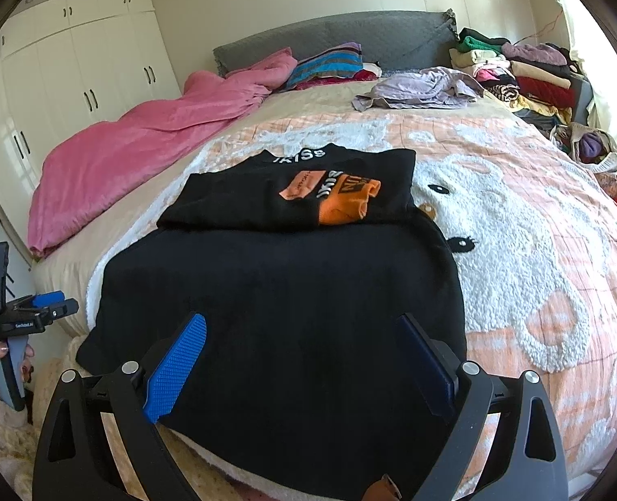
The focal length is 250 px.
Between pixel [268, 59] and pixel [467, 138], the object deeper in the scene is pixel [268, 59].
The distance from pixel [268, 59] to pixel [158, 351] is two hundred twenty-three centimetres.
Pixel [158, 351] has a depth from the camera of eight centimetres.
Pixel [488, 95] appears at a camera distance of ninety-nine centimetres.
